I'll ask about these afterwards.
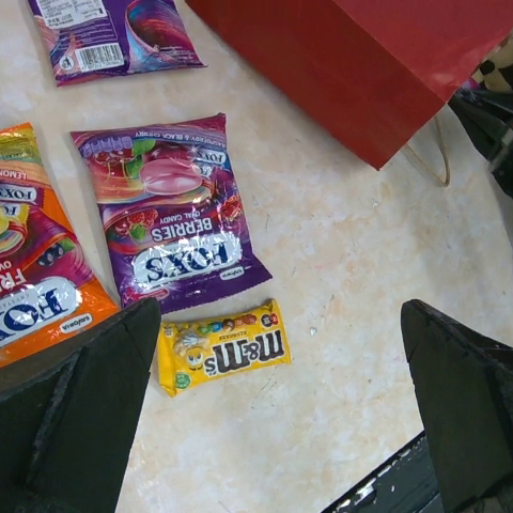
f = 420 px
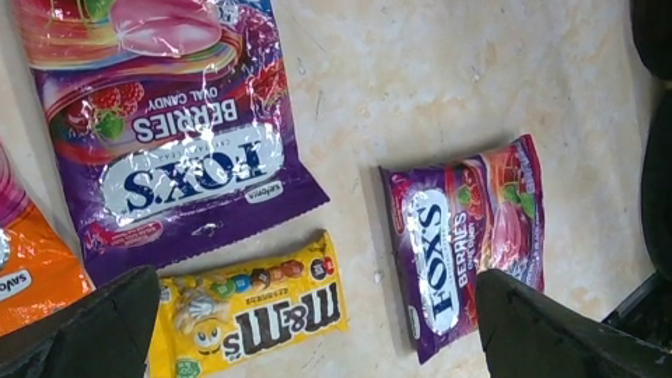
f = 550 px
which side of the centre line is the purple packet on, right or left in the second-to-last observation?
left
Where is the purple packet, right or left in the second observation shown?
right
